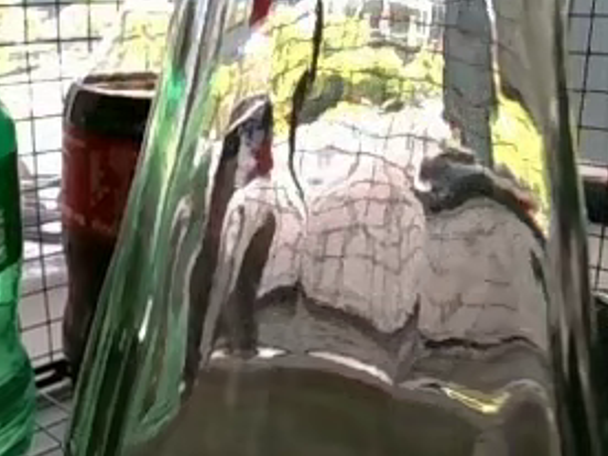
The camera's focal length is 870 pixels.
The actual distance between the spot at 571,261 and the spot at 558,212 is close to 0.4 centimetres.
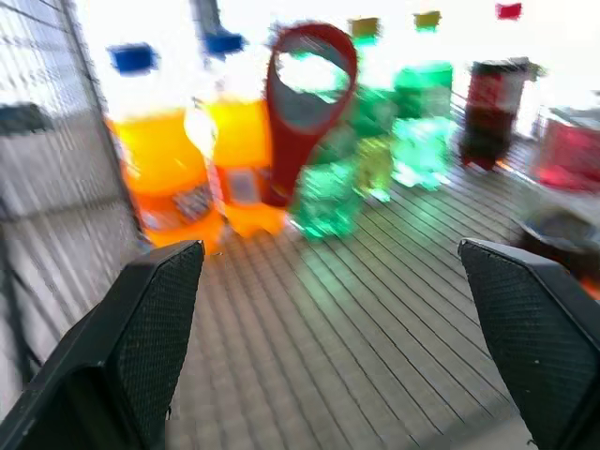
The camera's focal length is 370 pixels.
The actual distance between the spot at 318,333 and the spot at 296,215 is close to 11.6 centimetres.
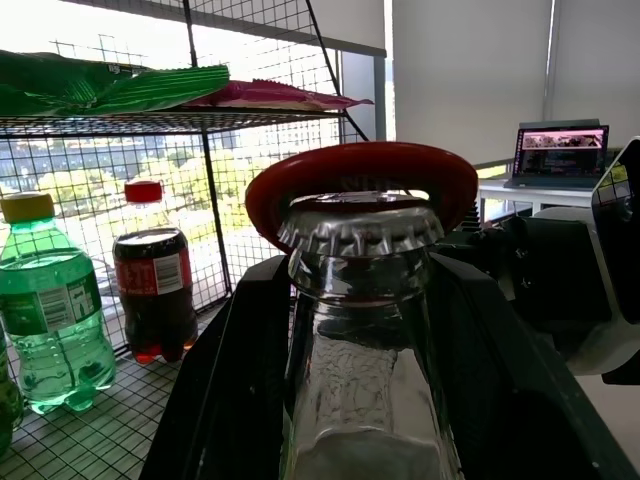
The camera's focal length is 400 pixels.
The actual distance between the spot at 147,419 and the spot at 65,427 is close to 5.7 centimetres.
